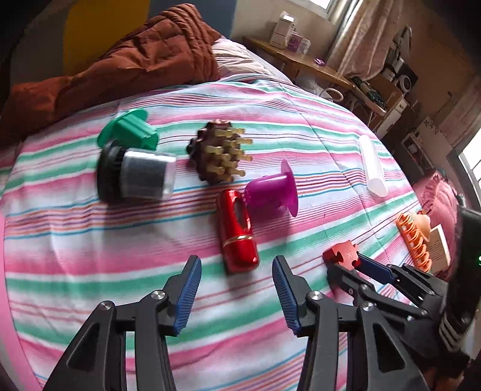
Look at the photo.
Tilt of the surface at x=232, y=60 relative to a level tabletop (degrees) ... 14
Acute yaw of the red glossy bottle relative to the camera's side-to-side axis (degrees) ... 80
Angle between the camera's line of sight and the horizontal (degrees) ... 53
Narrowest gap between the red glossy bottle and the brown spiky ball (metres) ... 0.013
